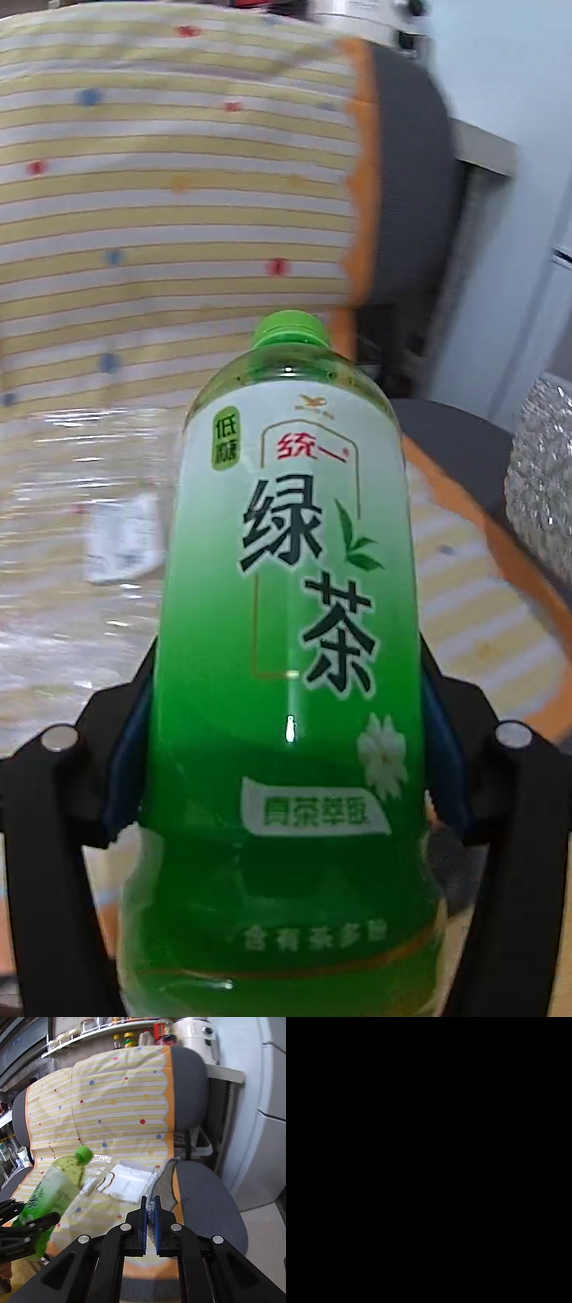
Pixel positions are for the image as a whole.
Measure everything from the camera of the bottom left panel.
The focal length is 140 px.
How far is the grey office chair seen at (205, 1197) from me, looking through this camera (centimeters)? The camera is 26.8cm from the grey office chair seen at (205, 1197).
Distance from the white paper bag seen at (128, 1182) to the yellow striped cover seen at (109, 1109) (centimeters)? I'd say 20.7cm.
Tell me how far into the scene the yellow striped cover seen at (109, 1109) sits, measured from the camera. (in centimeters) The depth is 35.4cm.
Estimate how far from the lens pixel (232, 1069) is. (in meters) 0.331m or so.
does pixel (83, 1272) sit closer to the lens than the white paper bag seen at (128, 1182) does yes
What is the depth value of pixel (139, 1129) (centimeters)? 38.2cm from the camera.
